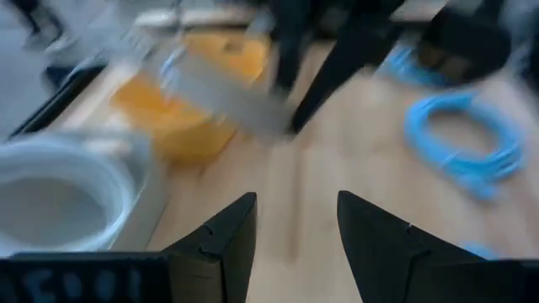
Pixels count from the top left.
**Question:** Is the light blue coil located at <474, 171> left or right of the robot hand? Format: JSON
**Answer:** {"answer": "right"}

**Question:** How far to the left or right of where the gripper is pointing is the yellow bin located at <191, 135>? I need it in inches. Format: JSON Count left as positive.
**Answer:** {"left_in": 4.0}

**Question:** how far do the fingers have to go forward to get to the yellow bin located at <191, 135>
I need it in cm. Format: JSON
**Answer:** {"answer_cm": 20.1}

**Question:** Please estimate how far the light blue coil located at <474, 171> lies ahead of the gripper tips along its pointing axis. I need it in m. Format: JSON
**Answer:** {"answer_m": 0.197}

